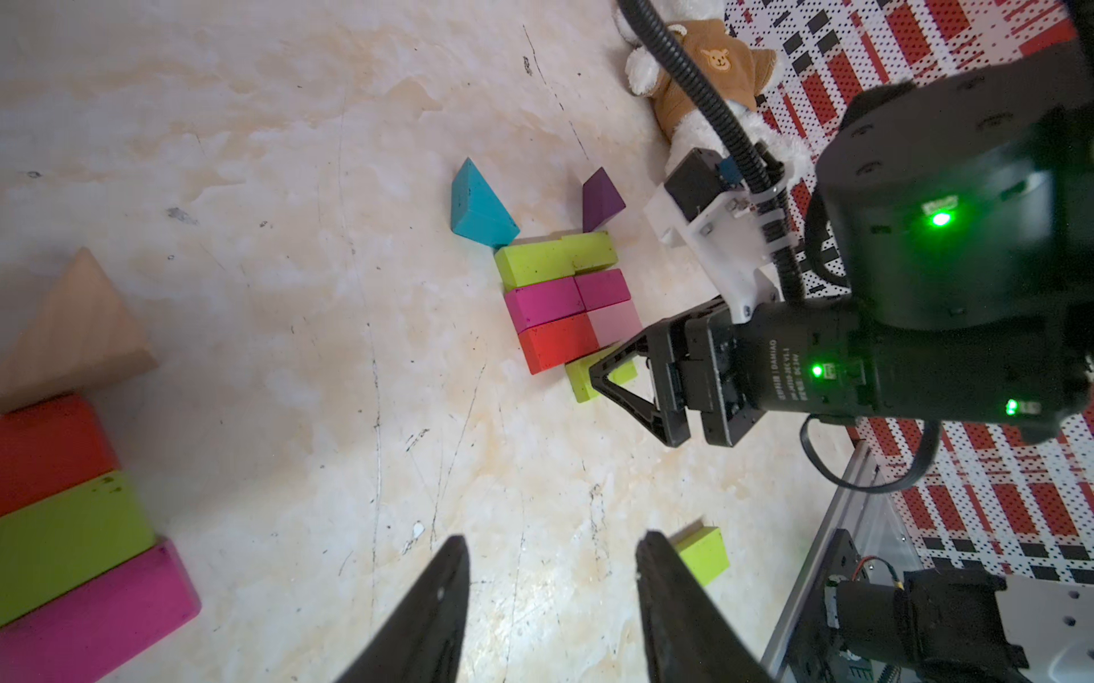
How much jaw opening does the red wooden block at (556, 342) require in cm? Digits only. 2.9
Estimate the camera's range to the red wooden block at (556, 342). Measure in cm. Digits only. 27.9
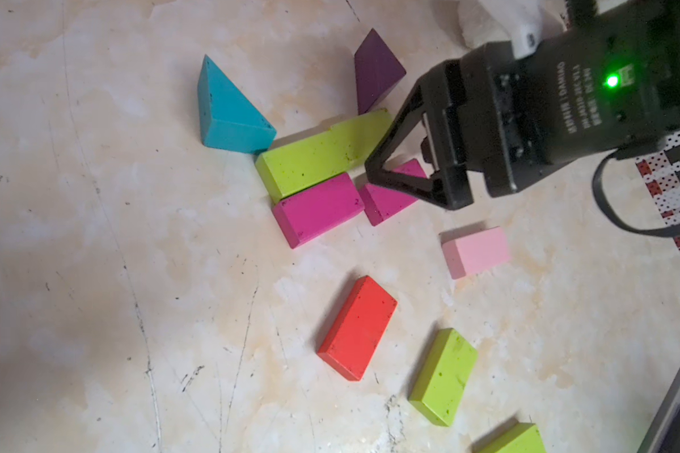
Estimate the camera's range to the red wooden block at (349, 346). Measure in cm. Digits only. 24.3
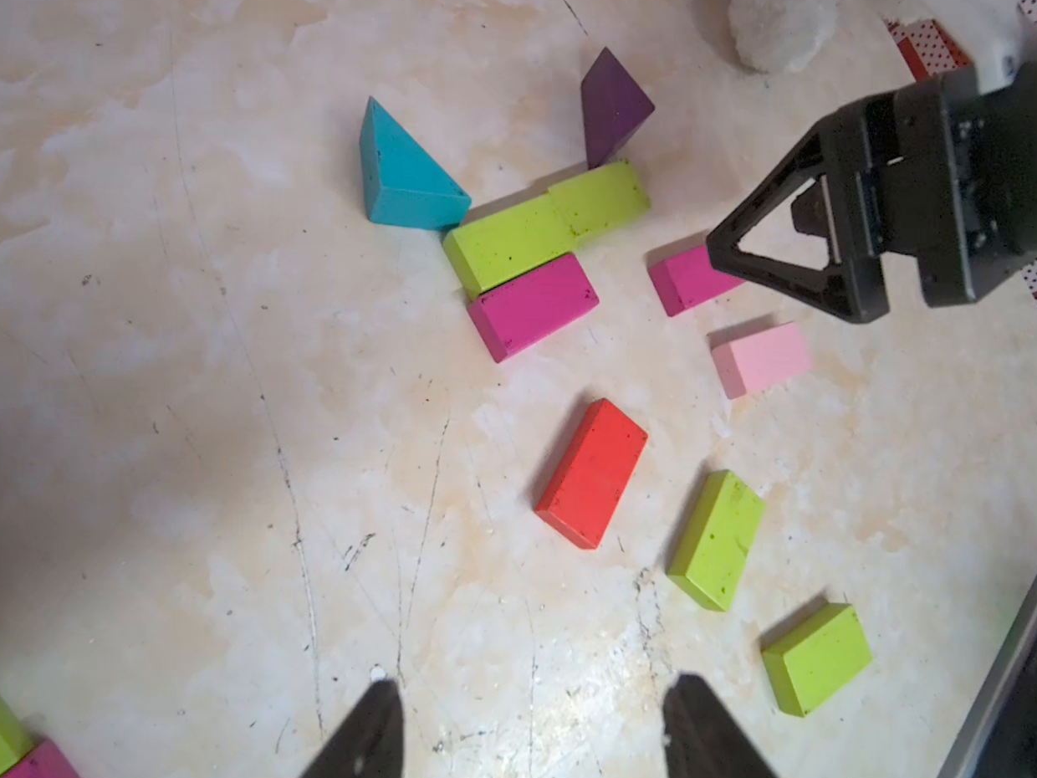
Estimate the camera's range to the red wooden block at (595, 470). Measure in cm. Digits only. 25.9
